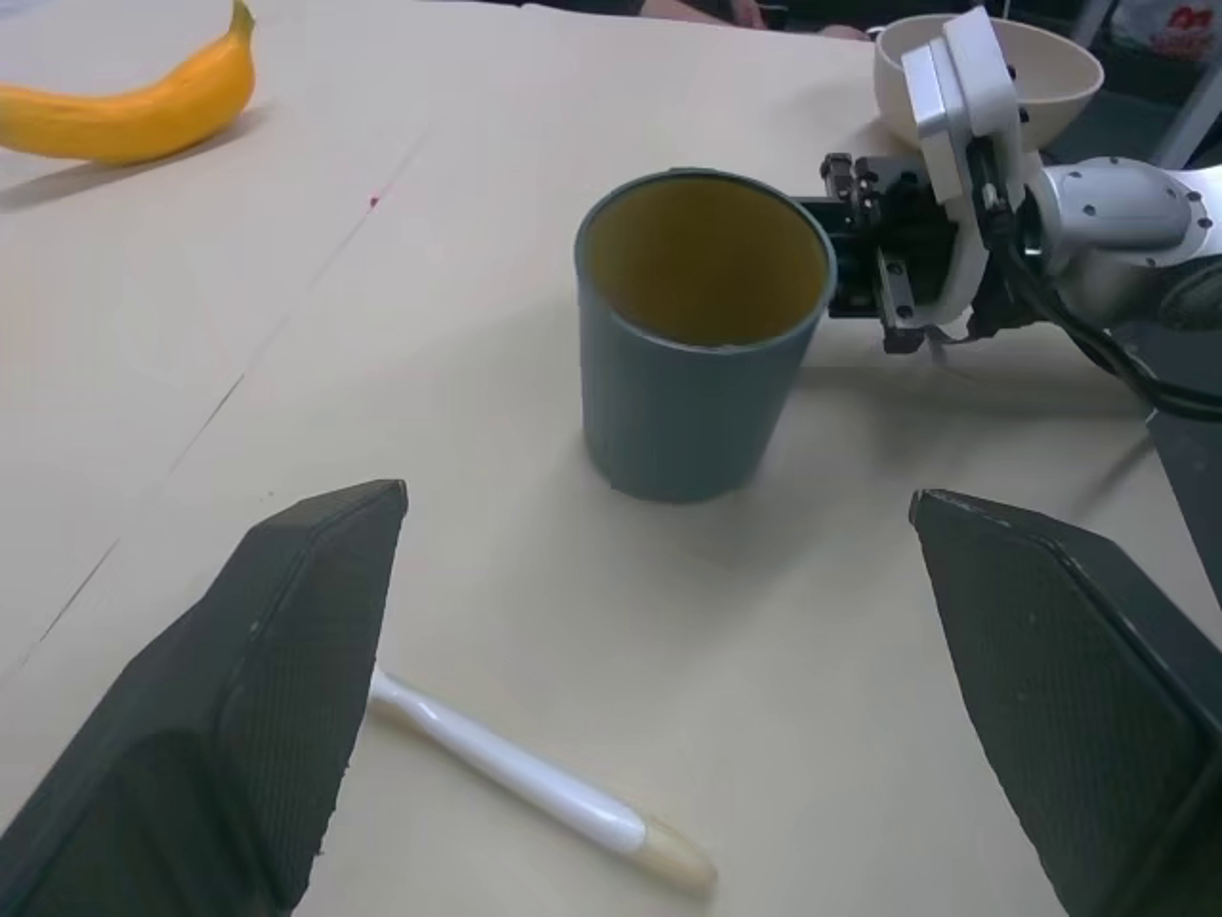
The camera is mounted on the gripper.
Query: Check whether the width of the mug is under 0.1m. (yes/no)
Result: yes
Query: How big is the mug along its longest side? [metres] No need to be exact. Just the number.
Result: 0.12
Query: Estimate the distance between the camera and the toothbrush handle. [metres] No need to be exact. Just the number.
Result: 0.22
